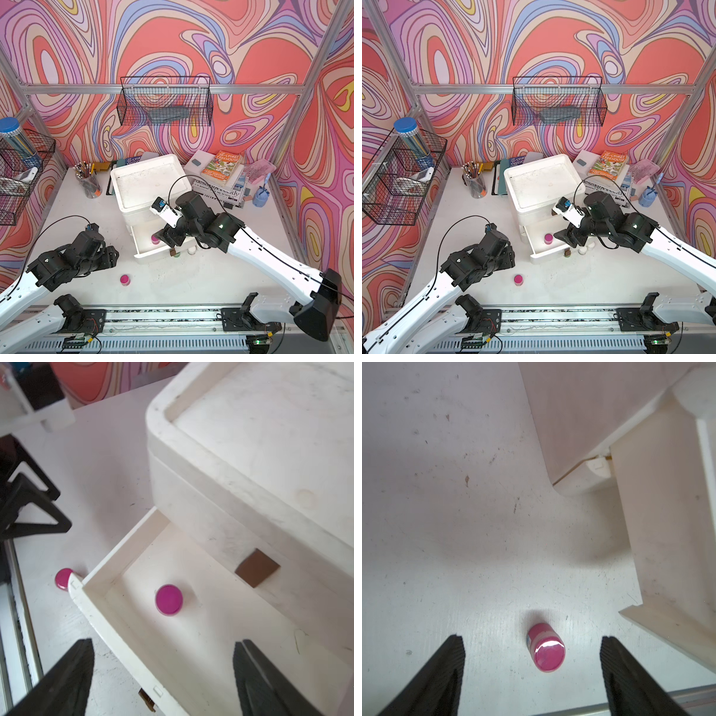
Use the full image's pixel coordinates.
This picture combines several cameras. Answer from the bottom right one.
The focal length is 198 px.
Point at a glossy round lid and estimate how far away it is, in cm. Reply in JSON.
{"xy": [547, 651], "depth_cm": 19.3}
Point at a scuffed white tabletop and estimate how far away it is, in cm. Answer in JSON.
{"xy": [377, 515], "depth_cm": 18.4}
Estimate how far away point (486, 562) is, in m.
0.208
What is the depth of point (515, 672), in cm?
21.4
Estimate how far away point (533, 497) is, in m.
0.223
